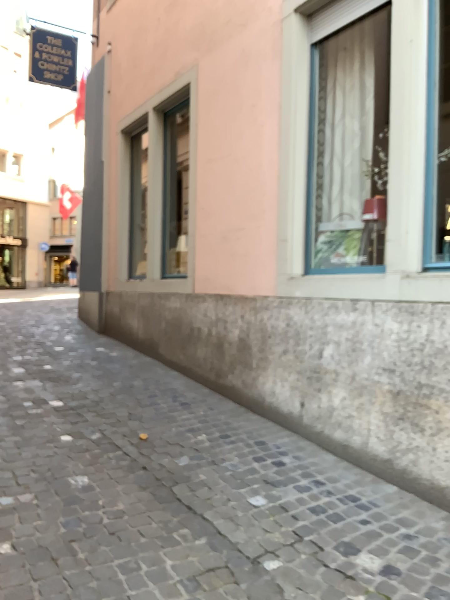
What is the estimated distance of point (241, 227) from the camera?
4.45 m

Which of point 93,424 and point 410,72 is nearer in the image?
point 410,72

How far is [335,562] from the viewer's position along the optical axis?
219cm

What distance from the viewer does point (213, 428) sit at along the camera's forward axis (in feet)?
12.1

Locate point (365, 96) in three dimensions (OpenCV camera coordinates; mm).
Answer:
(1073, -1553, 3879)

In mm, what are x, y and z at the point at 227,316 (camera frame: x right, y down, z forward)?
(13, 163, 4543)

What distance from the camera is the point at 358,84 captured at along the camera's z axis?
389cm

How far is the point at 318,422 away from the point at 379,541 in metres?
1.19

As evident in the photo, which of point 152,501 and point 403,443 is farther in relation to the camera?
point 403,443

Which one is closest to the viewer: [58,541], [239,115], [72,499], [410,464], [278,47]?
[58,541]

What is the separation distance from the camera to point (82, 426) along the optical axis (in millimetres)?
3555

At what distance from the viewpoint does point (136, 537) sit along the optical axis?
2.27 metres

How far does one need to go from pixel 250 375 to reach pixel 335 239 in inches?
51.6

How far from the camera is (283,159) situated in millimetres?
4043

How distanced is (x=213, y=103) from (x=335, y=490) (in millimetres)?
3663

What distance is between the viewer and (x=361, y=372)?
320 centimetres

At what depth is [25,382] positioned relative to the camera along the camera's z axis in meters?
4.47

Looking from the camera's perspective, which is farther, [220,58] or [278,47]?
[220,58]

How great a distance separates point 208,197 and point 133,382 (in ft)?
6.27

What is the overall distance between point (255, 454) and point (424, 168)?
2047 millimetres

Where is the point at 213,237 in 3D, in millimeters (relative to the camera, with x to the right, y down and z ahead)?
(-122, -590, 4844)

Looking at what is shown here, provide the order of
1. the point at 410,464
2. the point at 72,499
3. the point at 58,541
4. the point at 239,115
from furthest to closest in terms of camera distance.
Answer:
the point at 239,115 > the point at 410,464 > the point at 72,499 > the point at 58,541

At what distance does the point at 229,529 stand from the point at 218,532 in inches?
2.4
